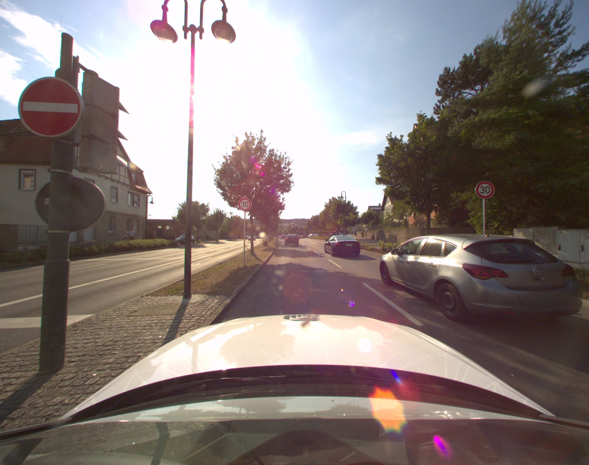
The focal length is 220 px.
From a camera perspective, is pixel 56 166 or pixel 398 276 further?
pixel 398 276

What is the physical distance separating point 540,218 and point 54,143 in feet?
46.7

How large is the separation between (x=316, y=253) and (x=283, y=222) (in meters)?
43.9

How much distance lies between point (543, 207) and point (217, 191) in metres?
15.3

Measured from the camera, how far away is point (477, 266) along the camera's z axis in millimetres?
3360

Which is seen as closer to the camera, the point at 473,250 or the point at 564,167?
the point at 473,250

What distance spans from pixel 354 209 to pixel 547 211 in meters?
28.5

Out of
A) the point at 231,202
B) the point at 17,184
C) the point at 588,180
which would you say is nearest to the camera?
the point at 588,180

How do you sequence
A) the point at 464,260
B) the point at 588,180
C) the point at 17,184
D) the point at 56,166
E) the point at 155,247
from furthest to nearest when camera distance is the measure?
the point at 155,247 → the point at 17,184 → the point at 588,180 → the point at 464,260 → the point at 56,166

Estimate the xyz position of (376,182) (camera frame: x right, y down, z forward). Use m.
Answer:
(4.46, -2.72, 12.60)

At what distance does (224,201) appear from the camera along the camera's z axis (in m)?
14.0

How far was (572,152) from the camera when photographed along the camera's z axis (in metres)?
8.47

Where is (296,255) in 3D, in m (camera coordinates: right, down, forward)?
(-0.16, 1.68, 15.17)

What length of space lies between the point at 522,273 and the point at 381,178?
33.4 feet

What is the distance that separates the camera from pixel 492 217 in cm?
1120

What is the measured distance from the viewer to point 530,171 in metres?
8.54

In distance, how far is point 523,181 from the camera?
9.70m

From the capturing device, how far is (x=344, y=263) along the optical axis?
10719mm

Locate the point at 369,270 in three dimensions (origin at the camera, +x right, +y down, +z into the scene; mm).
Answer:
(2800, 1541, 8661)

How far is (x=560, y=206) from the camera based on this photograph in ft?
28.0

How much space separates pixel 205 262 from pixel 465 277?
11198 millimetres

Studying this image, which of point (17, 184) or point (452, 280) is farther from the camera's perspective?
point (17, 184)

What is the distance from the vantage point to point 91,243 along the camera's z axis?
19.2 m
